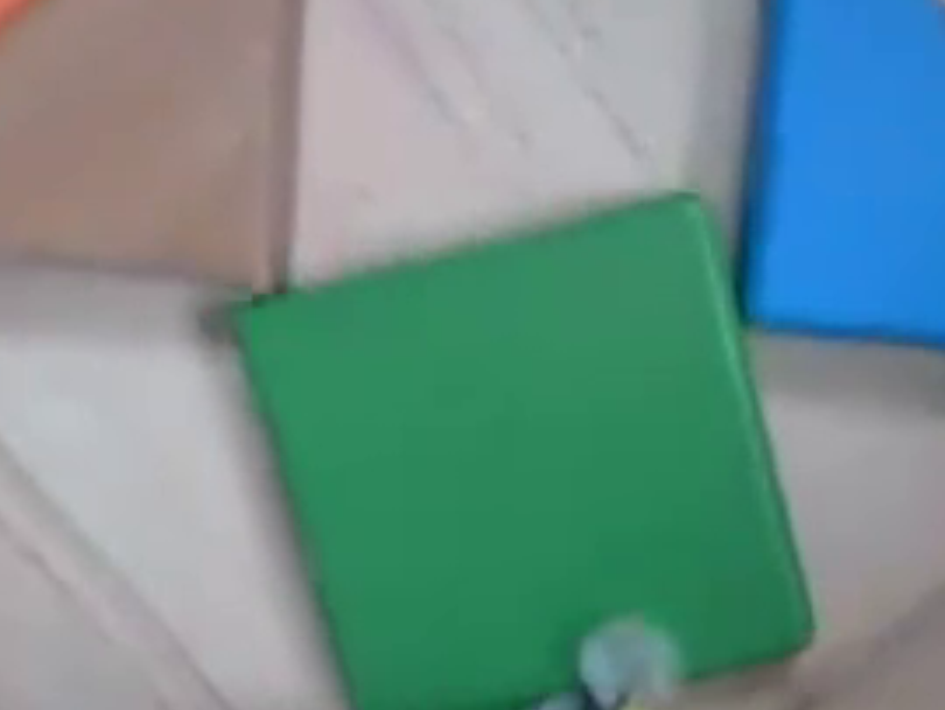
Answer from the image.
Question: Can you tell me if the light blue triangle is right or left of the green square in this shot?
Answer: Right

Question: Would the gripper, opening to 2 cm, be wide enough for the green square?
Answer: Nope

Question: To get the light blue triangle onto the green square, is the required image direction down or up?
Answer: Down

